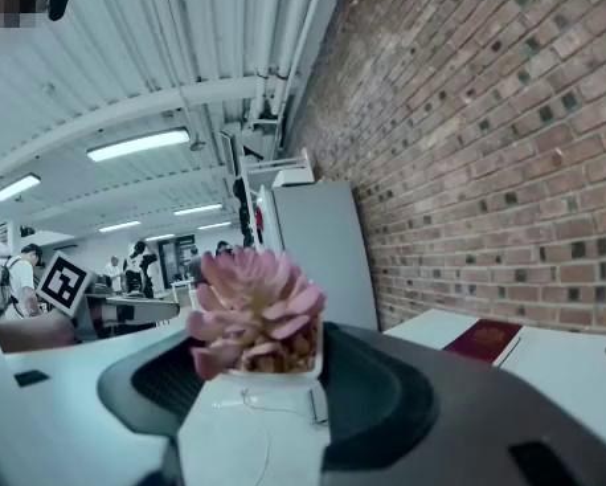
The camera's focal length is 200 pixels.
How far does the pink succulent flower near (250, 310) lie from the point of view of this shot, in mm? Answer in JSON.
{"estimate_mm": 84}
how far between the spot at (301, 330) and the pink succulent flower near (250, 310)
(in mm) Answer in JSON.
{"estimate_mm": 24}
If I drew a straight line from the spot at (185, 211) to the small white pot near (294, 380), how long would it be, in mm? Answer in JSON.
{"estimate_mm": 4412}
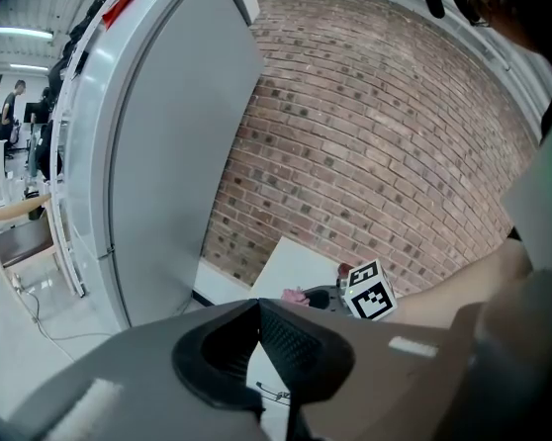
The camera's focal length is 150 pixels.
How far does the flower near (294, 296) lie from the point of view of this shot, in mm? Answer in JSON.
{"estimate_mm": 269}
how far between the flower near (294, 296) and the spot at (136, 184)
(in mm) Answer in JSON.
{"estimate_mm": 468}
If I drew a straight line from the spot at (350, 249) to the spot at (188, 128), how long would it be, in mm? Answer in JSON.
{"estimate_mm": 830}
